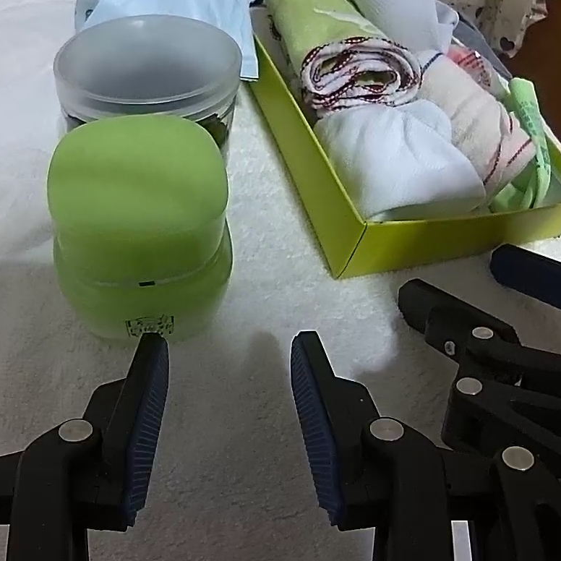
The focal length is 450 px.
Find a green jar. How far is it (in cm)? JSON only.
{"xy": [136, 188], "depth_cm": 11.2}
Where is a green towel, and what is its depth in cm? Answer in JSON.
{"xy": [525, 191], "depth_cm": 17.3}
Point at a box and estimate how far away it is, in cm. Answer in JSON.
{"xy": [357, 246], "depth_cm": 15.0}
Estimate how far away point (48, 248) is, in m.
0.166
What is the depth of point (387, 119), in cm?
15.1
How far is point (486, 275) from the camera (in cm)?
17.8
